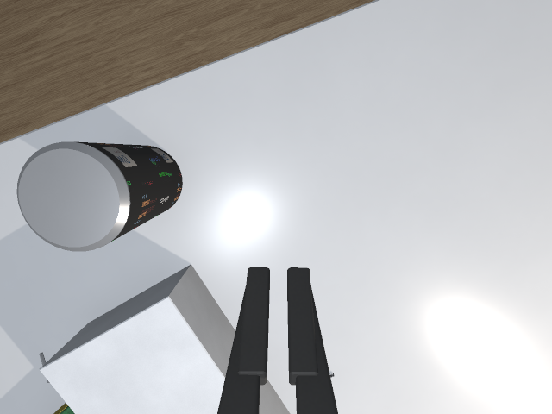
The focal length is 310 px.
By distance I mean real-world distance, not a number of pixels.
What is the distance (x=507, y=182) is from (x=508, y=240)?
60mm

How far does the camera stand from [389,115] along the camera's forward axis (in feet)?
0.968

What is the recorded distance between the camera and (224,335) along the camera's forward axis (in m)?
0.301

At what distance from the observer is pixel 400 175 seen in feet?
1.001

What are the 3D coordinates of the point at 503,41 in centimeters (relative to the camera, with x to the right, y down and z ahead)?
(20.7, -15.1, 28.5)

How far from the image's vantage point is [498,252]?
32.1 cm

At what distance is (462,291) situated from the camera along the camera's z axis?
32.8cm

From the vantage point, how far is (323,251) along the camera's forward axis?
0.317 m

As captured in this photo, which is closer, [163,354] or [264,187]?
[163,354]

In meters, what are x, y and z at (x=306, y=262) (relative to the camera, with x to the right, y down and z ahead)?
(0.031, 0.057, 0.319)

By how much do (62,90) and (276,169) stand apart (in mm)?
1200

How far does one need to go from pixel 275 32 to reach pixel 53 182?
3.670 feet

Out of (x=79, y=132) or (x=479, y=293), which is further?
(x=479, y=293)

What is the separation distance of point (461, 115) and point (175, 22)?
43.87 inches

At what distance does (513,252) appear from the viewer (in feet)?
1.053

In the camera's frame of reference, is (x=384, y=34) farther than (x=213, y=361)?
Yes

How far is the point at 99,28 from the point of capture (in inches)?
43.32
